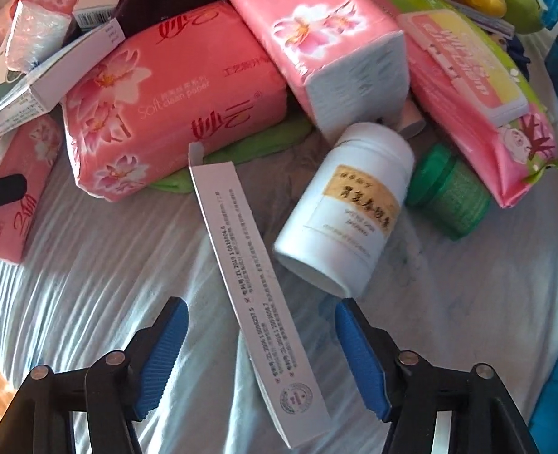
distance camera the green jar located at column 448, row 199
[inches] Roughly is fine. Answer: 5 inches.
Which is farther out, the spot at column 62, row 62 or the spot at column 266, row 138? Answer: The spot at column 266, row 138.
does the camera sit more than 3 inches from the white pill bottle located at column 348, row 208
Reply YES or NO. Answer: YES.
